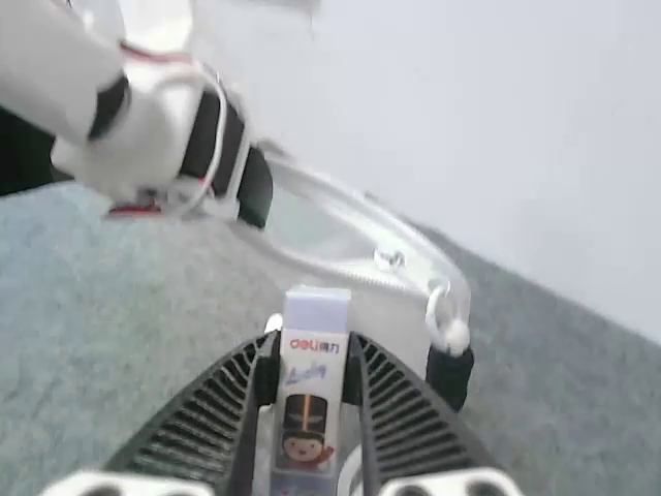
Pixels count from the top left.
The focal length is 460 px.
distance from camera to the white eraser at (x=307, y=398) (cm)?
12.2 cm
What's the depth to point (x=558, y=403) (cm)?
40.7 cm
Point (x=603, y=478) vs point (x=546, y=33), which is nearer the lens?
Point (x=603, y=478)
Could you estimate how far point (x=572, y=188) is from the camera (cm)?
52.7 cm
How much farther from the camera is point (x=100, y=239) than point (x=484, y=428) (cm)?
14.2 cm
depth of point (x=612, y=371)
Give it in cm.
45.3 cm
I'm wondering how far point (x=484, y=428) is from the white eraser at (x=307, y=398). Give it in cm.
29.9 cm
